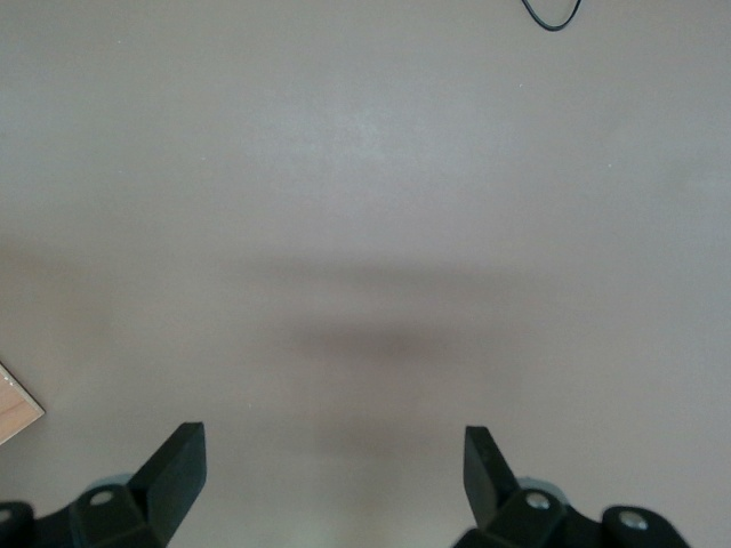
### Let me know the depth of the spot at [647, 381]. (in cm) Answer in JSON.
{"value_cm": 61}

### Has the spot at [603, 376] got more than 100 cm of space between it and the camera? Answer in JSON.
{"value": false}

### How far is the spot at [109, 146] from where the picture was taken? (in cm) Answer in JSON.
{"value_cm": 55}

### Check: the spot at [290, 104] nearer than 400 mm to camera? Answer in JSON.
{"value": false}

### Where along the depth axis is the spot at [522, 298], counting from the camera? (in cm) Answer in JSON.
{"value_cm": 58}

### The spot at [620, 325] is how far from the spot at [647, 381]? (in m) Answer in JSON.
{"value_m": 0.09}

